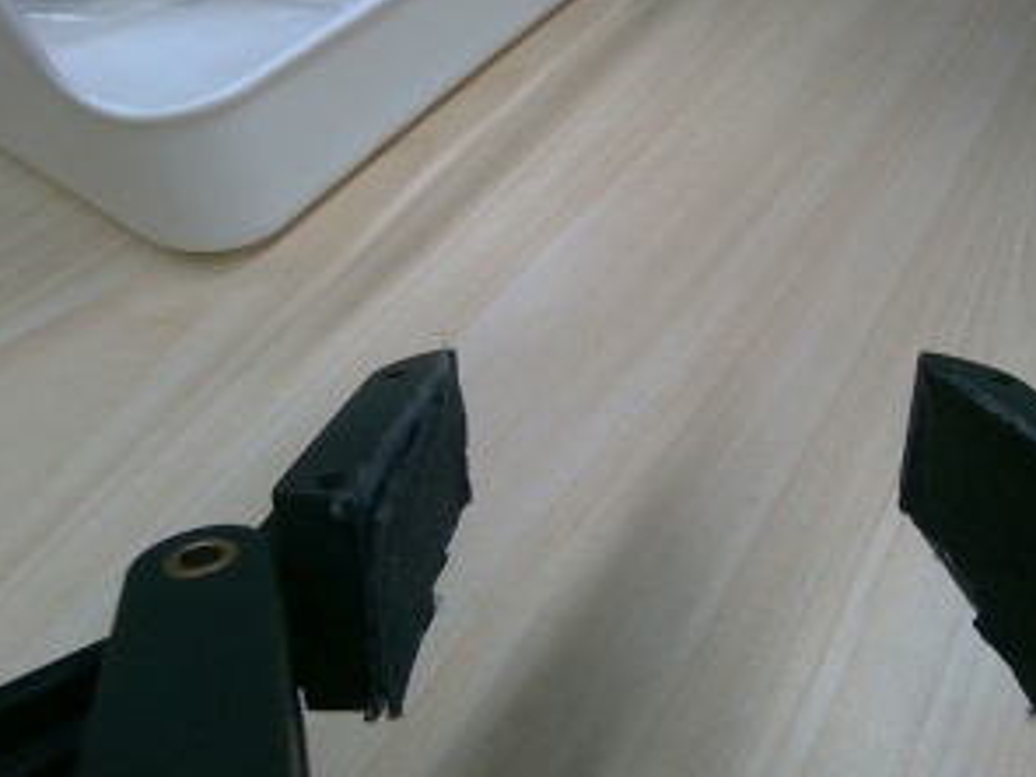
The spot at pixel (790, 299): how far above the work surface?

It's 0 in up.

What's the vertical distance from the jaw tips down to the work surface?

The drop is 2 in.

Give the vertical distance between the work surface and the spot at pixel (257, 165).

It's 1 in up.

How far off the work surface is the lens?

The camera is at 6 in.

